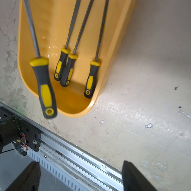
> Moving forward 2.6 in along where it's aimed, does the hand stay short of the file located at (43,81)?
no
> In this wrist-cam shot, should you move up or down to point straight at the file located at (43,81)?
Looks like up.
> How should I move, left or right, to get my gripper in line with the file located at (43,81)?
Looks like left.
